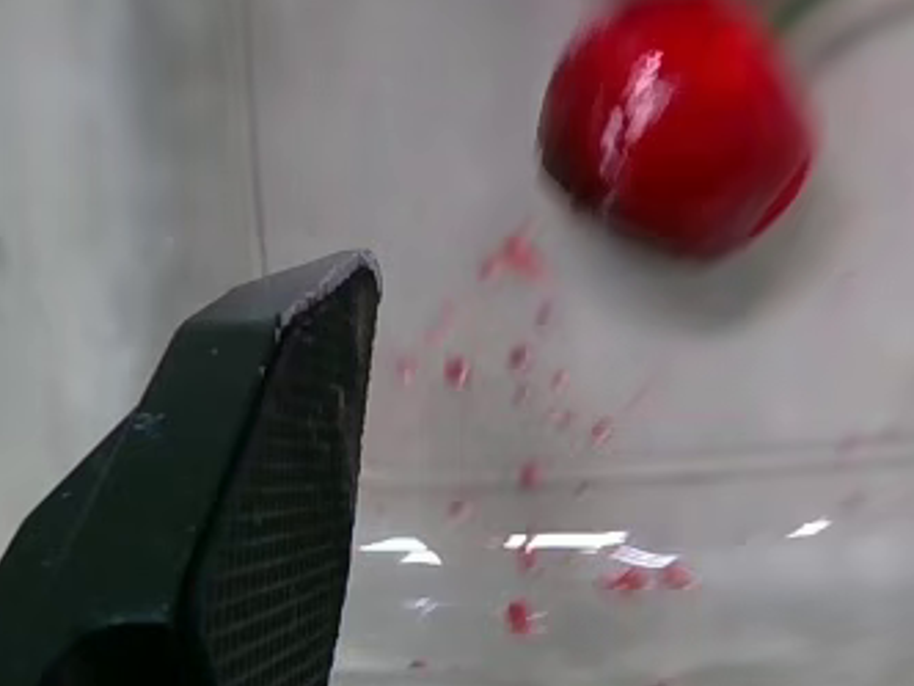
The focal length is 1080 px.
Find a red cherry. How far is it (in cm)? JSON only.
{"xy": [675, 136], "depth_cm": 12.8}
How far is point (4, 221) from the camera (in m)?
0.14
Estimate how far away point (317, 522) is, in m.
0.08
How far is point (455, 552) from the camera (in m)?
0.15
